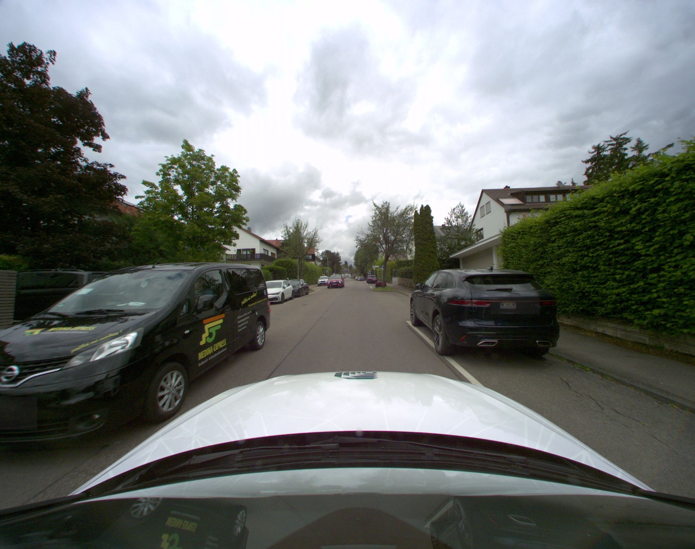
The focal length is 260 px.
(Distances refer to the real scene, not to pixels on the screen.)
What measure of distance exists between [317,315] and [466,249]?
45.2 feet

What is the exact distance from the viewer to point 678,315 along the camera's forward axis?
411 centimetres

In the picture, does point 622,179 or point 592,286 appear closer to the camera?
point 622,179

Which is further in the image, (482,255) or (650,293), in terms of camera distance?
(482,255)

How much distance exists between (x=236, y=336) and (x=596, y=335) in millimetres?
7582

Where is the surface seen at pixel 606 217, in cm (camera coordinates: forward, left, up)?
(500, -488, 105)

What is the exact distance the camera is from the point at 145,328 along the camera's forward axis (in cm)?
312

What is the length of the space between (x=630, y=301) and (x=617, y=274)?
1.69 feet

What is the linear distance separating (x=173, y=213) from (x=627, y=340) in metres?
19.2

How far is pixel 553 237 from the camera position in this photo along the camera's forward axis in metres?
6.33

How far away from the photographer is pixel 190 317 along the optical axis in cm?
327

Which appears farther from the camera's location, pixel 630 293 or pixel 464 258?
pixel 464 258

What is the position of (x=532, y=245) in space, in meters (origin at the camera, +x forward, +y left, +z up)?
(7.25, -5.03, 0.77)

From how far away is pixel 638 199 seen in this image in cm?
448

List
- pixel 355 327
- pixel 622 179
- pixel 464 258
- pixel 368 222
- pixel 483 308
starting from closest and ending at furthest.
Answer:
pixel 483 308, pixel 622 179, pixel 355 327, pixel 464 258, pixel 368 222

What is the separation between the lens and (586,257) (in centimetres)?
547

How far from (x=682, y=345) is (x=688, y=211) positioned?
7.76ft

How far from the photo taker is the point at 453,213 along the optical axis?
23.4 meters

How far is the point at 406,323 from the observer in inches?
322

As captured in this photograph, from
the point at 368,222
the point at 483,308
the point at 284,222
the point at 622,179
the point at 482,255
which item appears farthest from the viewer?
the point at 368,222

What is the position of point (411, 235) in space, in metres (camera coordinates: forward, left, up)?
(25.75, -5.87, 3.63)

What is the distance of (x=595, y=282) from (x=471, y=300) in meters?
3.43

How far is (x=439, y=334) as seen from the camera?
517 cm
